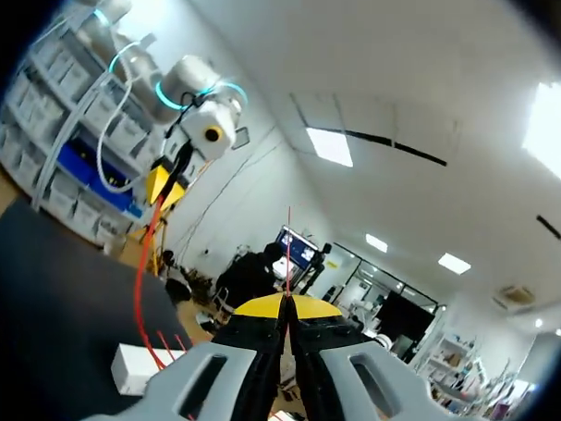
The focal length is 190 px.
Q1. So how far away from us is the spot at (345, 182) in this picture?
(A) 10.0 ft (B) 5.0 ft
A1. A

Q2. Is the spot at (343, 209) further away from the camera than the spot at (237, 335)?
(A) Yes (B) No
A2. A

Q3. What's the camera's distance to the spot at (389, 262)?
(A) 9.5 ft (B) 15.7 ft
A3. B

